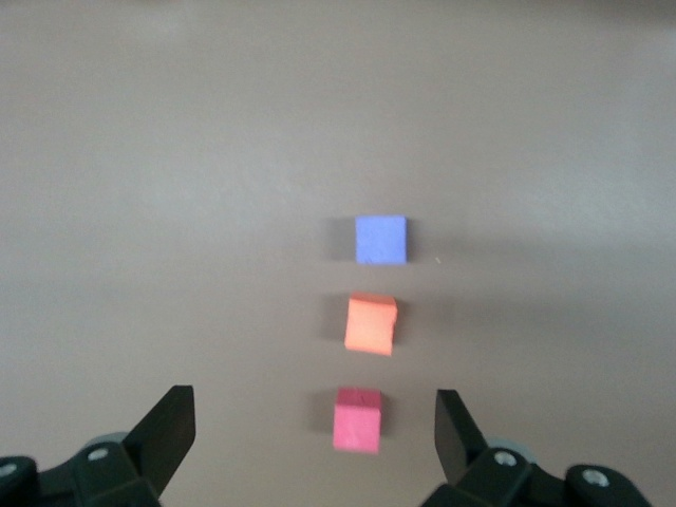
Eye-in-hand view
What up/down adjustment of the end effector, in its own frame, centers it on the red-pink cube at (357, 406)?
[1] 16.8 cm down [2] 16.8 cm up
[1]
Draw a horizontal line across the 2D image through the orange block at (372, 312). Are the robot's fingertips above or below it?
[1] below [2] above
[1]
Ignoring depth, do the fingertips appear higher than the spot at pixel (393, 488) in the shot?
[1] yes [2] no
[1]
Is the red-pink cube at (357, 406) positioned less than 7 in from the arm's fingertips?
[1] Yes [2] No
[2]
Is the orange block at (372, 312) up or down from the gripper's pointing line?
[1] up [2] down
[2]
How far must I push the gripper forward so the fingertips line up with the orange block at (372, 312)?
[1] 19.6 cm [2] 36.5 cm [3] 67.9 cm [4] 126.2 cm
[2]
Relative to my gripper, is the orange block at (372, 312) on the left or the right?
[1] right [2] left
[1]
